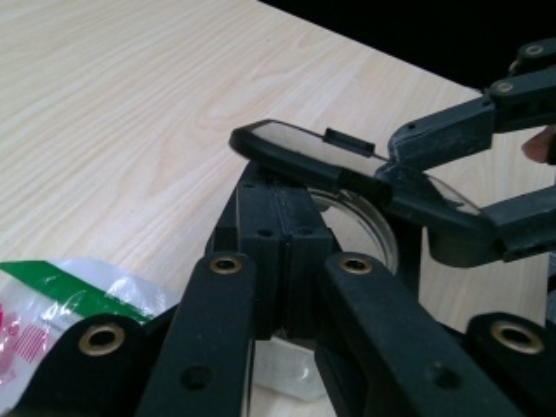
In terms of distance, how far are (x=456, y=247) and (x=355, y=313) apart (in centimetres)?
8.8

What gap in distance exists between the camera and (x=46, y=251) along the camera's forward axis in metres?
0.199

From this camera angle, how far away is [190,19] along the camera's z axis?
38.7 cm

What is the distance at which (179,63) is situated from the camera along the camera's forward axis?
0.335 m

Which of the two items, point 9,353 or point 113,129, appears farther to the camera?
point 113,129

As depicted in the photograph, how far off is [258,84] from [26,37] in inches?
8.32

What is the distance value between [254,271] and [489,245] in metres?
0.094

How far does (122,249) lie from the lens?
21.1 centimetres

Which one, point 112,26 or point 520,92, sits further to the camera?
point 112,26

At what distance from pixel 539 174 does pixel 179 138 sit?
29.8cm

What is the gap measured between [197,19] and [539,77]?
1.093 feet

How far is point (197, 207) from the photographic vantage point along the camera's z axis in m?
0.240

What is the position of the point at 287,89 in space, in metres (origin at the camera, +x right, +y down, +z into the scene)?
(0.008, -0.107, 0.341)

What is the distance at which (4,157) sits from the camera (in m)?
0.232

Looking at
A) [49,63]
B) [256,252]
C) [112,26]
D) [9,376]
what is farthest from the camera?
[112,26]

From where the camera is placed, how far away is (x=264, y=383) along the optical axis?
0.594 feet

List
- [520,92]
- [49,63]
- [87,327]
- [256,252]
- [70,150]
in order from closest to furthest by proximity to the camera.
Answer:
[87,327] → [256,252] → [520,92] → [70,150] → [49,63]

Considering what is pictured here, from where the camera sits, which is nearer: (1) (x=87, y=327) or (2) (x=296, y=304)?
(1) (x=87, y=327)

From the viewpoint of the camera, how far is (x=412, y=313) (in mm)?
63

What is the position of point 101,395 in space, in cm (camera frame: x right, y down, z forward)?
(-2.3, 2.5, 4.7)

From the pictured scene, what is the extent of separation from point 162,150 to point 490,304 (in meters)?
0.236

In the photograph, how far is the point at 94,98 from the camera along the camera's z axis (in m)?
0.285

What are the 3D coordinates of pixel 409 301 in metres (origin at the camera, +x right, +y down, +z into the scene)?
(0.022, 0.016, 0.067)
